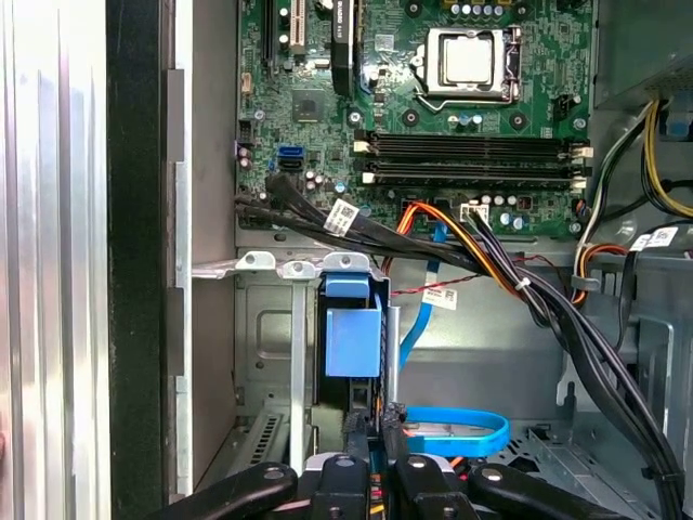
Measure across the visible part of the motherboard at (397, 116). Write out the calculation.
Real size: about 24.3 cm
Edge pixels: (239, 114), (588, 119)
Size in pixels = sqrt((588 - 239)^2 + (119 - 114)^2) = 349 px
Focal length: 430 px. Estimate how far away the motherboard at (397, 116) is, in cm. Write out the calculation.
Depth = focal length * real size / size in pixels = 430 * 24.3 / 349 = 29.9 cm
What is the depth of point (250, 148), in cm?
29.5
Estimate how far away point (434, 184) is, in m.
0.29
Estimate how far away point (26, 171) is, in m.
0.32
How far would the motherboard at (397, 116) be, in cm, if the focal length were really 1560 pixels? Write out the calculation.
Depth = focal length * real size / size in pixels = 1560 * 24.3 / 349 = 108.6 cm
